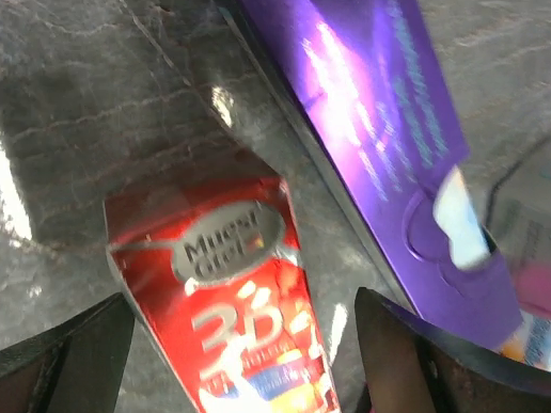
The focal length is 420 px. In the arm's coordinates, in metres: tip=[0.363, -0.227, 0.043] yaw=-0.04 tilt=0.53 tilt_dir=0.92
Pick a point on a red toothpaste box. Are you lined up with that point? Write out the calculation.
Red toothpaste box: at (242, 396)
Going straight down, the gripper lands at: (243, 300)
Error right in the image ≈ -0.002 m
Error up in the image ≈ -0.040 m
Image right, in the arm's axes = (cos(yaw), sin(yaw)) = (cos(-0.04), sin(-0.04)) = (0.999, -0.040)
Image up, in the arm's axes = (-sin(yaw), cos(yaw)) = (0.040, 0.999)
Move = error right × image right + error up × image up = -0.002 × (0.999, -0.040) + (-0.040) × (0.040, 0.999) = (-0.004, -0.040) m
Target = tip + move = (0.363, -0.227) + (-0.004, -0.040) = (0.359, -0.267) m
Length of the move = √((-0.004)² + (-0.040)²) = 0.040 m
Lined up (within 0.02 m)? 0.040 ≥ 0.02, so no
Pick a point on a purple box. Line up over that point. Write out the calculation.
Purple box: at (371, 129)
Going straight down, the gripper lands at: (243, 300)
Error right in the image ≈ 0.032 m
Error up in the image ≈ 0.061 m
Image right, in the arm's axes = (cos(yaw), sin(yaw)) = (cos(-0.04), sin(-0.04)) = (0.999, -0.040)
Image up, in the arm's axes = (-sin(yaw), cos(yaw)) = (0.040, 0.999)
Move = error right × image right + error up × image up = 0.032 × (0.999, -0.040) + 0.061 × (0.040, 0.999) = (0.034, 0.060) m
Target = tip + move = (0.363, -0.227) + (0.034, 0.060) = (0.397, -0.167) m
Length of the move = √(0.034² + 0.060²) = 0.069 m
Lined up before moving (within 0.02 m)? 0.069 ≥ 0.02, so no
